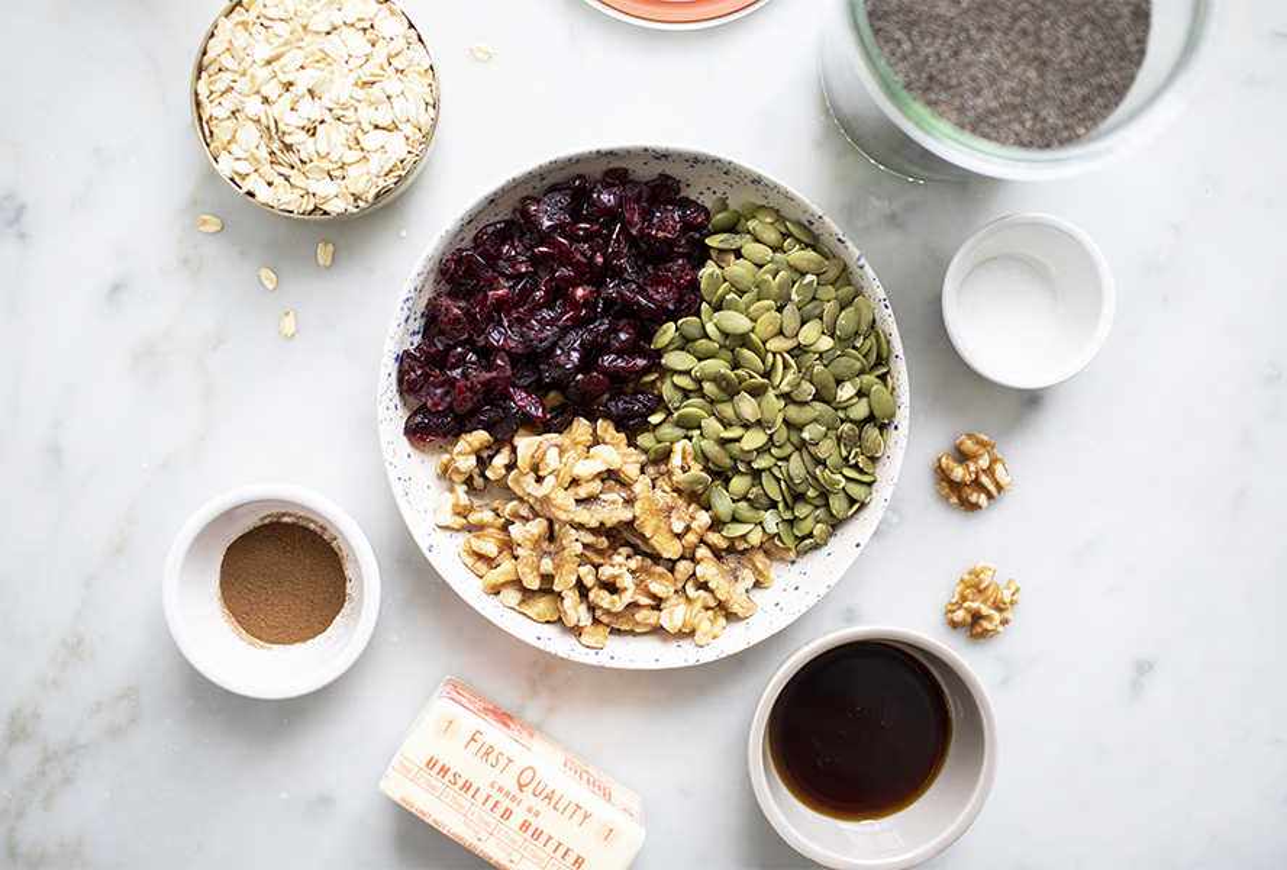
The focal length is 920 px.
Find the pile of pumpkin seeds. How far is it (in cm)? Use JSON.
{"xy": [774, 383], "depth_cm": 32.8}
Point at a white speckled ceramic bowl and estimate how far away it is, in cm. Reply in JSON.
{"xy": [429, 489], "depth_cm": 34.1}
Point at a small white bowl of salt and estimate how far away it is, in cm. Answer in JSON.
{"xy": [1028, 300], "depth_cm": 35.4}
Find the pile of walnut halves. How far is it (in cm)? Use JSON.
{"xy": [597, 535], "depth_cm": 33.4}
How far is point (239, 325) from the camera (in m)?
0.37
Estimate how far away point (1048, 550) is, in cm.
37.8
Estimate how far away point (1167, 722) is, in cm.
38.7
